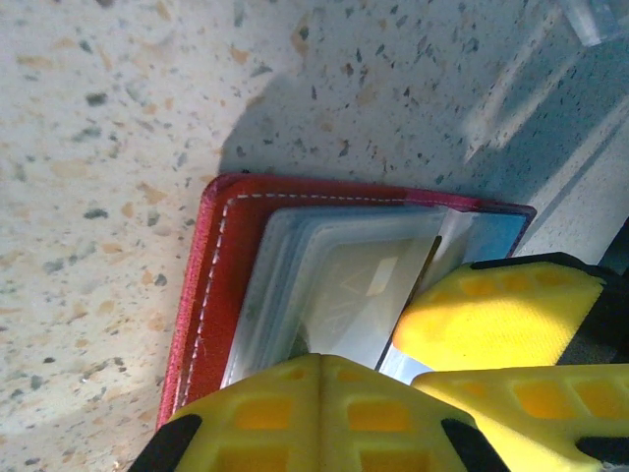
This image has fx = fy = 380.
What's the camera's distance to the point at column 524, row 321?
It's about 121mm away.
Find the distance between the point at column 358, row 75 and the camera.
Looks like 74mm.
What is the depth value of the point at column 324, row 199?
I'd say 77mm.
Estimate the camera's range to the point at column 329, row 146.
The point at column 329, row 146 sits about 78mm away.
